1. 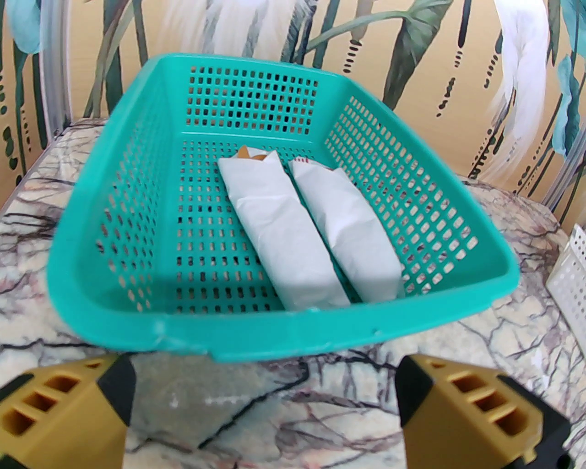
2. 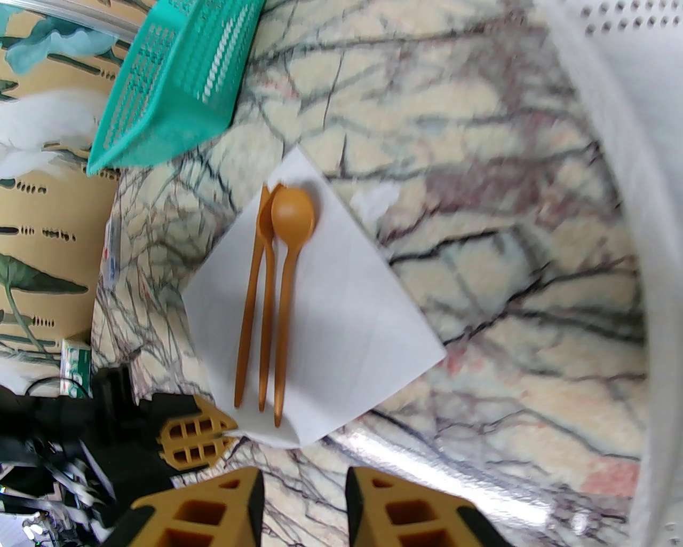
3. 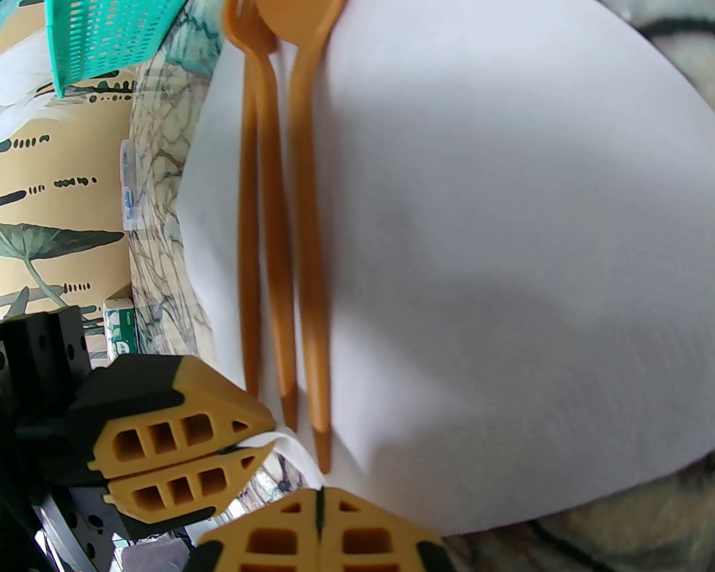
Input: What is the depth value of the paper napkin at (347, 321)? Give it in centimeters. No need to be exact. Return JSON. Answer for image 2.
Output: {"value_cm": 23}
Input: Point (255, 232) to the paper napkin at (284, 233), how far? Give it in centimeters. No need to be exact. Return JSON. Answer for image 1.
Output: {"value_cm": 2}
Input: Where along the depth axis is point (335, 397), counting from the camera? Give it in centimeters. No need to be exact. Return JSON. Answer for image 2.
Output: {"value_cm": 23}
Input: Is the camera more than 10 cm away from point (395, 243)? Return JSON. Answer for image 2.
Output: {"value": true}
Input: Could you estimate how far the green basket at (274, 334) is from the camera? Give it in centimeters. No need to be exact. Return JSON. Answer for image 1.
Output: {"value_cm": 9}
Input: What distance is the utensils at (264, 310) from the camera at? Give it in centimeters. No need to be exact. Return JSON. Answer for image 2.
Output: {"value_cm": 27}
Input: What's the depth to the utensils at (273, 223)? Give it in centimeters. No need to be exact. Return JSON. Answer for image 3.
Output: {"value_cm": 11}
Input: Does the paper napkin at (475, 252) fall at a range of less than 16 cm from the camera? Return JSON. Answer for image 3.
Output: {"value": true}
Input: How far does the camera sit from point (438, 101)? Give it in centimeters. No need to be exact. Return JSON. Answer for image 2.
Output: {"value_cm": 20}
